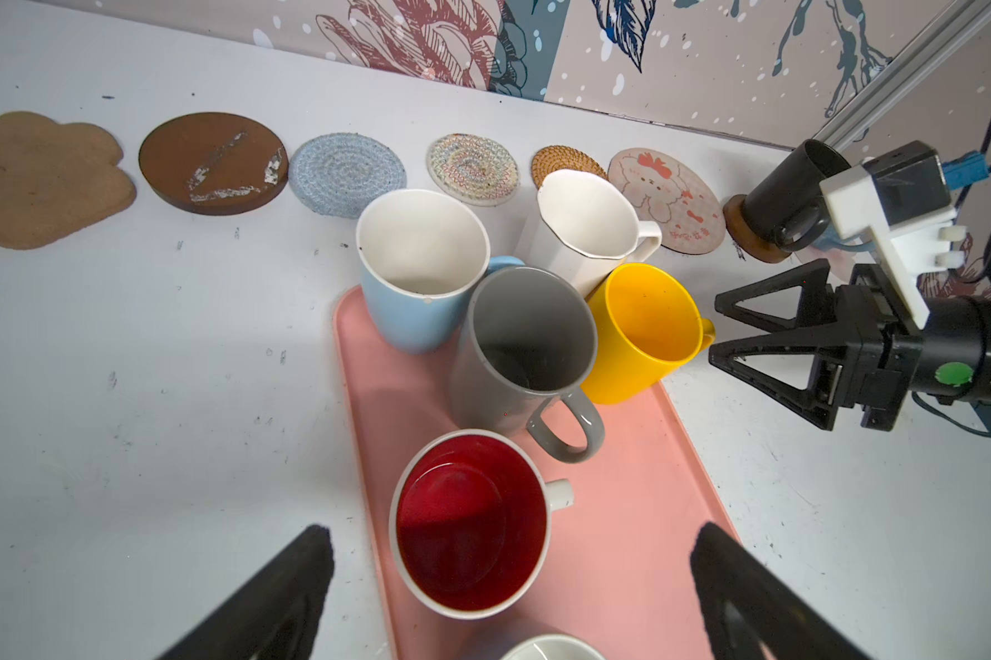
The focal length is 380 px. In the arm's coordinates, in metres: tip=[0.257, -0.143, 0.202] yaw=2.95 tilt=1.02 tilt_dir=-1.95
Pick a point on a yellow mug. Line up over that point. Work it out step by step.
Yellow mug: pixel (654, 330)
Going straight down, the gripper lands at: (425, 555)
Offset right in the image ≈ 0.163 m
Offset up in the image ≈ 0.148 m
Image right, in the arm's axes = (cos(yaw), sin(yaw)) = (cos(2.95), sin(2.95)) = (-0.982, 0.190)
Image up, in the arm's axes = (-sin(yaw), cos(yaw)) = (-0.190, -0.982)
Move = offset right × image right + offset up × image up = 0.163 × (-0.982, 0.190) + 0.148 × (-0.190, -0.982) = (-0.188, -0.114) m
New position = tip + move = (0.257, -0.143) + (-0.188, -0.114) = (0.069, -0.257) m
Distance to move = √((-0.188)² + (-0.114)²) = 0.220 m
Already lined up (within 0.02 m)? 0.220 ≥ 0.02, so no
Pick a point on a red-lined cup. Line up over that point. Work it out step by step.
Red-lined cup: pixel (476, 502)
Going straight down, the gripper lands at: (425, 555)
Offset right in the image ≈ 0.033 m
Offset up in the image ≈ 0.031 m
Image right, in the arm's axes = (cos(yaw), sin(yaw)) = (cos(2.95), sin(2.95)) = (-0.982, 0.190)
Image up, in the arm's axes = (-sin(yaw), cos(yaw)) = (-0.190, -0.982)
Move = offset right × image right + offset up × image up = 0.033 × (-0.982, 0.190) + 0.031 × (-0.190, -0.982) = (-0.038, -0.024) m
New position = tip + move = (0.257, -0.143) + (-0.038, -0.024) = (0.219, -0.167) m
Distance to move = √((-0.038)² + (-0.024)²) = 0.045 m
Already lined up (within 0.02 m)? 0.045 ≥ 0.02, so no
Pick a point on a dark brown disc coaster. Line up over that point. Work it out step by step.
Dark brown disc coaster: pixel (212, 158)
Going straight down, the gripper lands at: (425, 555)
Offset right in the image ≈ -0.214 m
Offset up in the image ≈ 0.285 m
Image right, in the arm's axes = (cos(yaw), sin(yaw)) = (cos(2.95), sin(2.95)) = (-0.982, 0.190)
Image up, in the arm's axes = (-sin(yaw), cos(yaw)) = (-0.190, -0.982)
Move = offset right × image right + offset up × image up = -0.214 × (-0.982, 0.190) + 0.285 × (-0.190, -0.982) = (0.156, -0.321) m
New position = tip + move = (0.257, -0.143) + (0.156, -0.321) = (0.413, -0.464) m
Distance to move = √(0.156² + (-0.321)²) = 0.357 m
Already lined up (within 0.02 m)? 0.357 ≥ 0.02, so no
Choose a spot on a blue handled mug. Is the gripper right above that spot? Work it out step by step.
Blue handled mug: pixel (420, 235)
Going straight down, the gripper lands at: (425, 555)
Offset right in the image ≈ -0.030 m
Offset up in the image ≈ 0.196 m
Image right, in the arm's axes = (cos(yaw), sin(yaw)) = (cos(2.95), sin(2.95)) = (-0.982, 0.190)
Image up, in the arm's axes = (-sin(yaw), cos(yaw)) = (-0.190, -0.982)
Move = offset right × image right + offset up × image up = -0.030 × (-0.982, 0.190) + 0.196 × (-0.190, -0.982) = (-0.008, -0.198) m
New position = tip + move = (0.257, -0.143) + (-0.008, -0.198) = (0.249, -0.341) m
Distance to move = √((-0.008)² + (-0.198)²) = 0.198 m
Lined up (within 0.02 m)? 0.198 ≥ 0.02, so no
